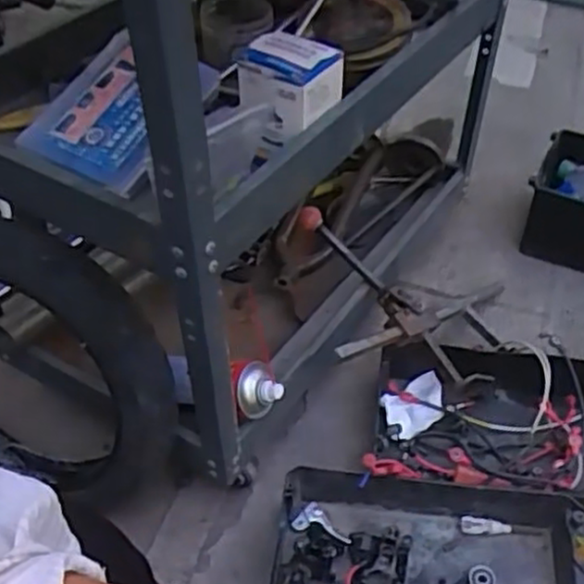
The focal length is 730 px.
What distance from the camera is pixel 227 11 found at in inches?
34.42

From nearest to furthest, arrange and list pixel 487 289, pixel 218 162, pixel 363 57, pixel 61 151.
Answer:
pixel 218 162 < pixel 61 151 < pixel 363 57 < pixel 487 289

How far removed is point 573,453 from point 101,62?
0.695 meters

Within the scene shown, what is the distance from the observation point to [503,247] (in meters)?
1.250

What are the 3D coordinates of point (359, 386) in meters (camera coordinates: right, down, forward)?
(0.089, 0.125, 0.954)

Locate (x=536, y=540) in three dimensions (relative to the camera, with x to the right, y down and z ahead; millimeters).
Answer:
(294, 300, 840)

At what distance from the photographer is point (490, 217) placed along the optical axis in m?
1.305

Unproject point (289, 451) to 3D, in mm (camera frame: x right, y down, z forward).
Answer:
(-4, 207, 938)

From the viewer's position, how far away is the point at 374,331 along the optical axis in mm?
932

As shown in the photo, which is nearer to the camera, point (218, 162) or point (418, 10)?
point (218, 162)

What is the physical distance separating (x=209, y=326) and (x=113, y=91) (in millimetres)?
256

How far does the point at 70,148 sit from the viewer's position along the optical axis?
2.243ft

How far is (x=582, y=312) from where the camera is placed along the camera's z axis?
3.702 ft

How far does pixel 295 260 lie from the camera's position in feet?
3.561

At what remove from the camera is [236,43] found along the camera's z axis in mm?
858

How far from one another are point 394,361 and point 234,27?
0.467 m

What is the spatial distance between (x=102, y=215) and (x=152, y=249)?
0.051 metres

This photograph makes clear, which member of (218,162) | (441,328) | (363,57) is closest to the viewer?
(218,162)

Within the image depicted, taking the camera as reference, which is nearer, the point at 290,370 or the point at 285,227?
the point at 290,370

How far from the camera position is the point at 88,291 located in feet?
2.324

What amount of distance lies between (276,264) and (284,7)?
341mm

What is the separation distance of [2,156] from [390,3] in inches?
18.73

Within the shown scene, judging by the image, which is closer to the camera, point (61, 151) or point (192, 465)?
point (61, 151)
